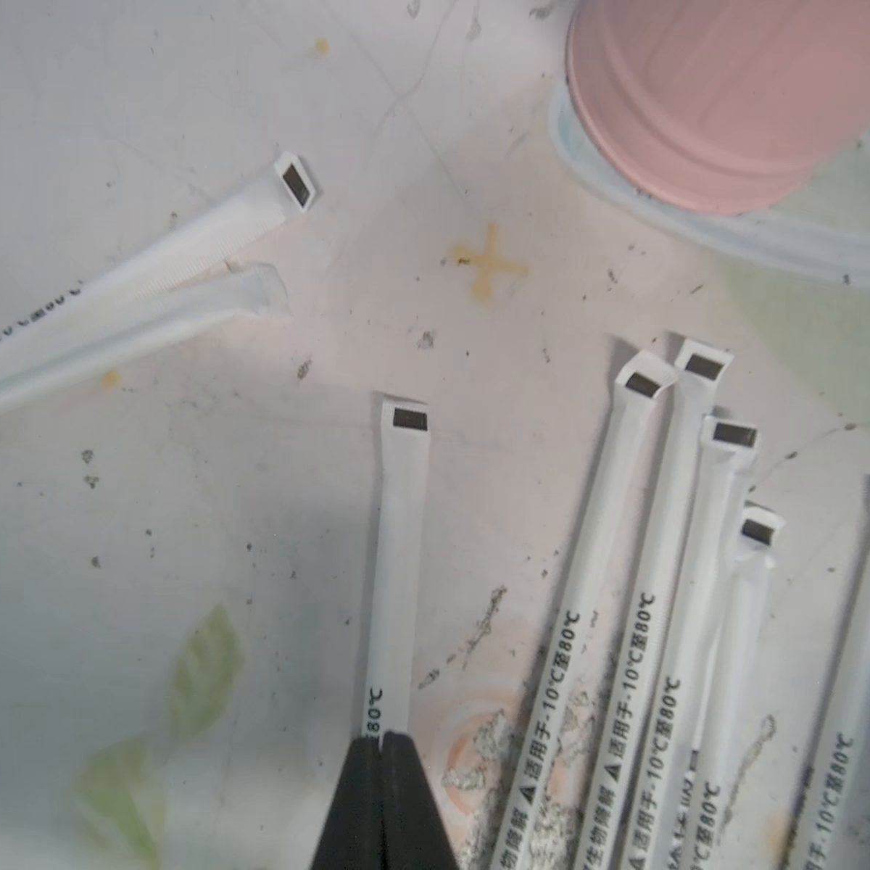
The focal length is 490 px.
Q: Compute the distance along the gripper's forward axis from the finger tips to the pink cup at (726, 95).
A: 3.2 in
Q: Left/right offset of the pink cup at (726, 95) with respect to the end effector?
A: right: 3.3 in
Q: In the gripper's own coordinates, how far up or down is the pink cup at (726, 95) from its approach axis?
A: up: 4.3 in
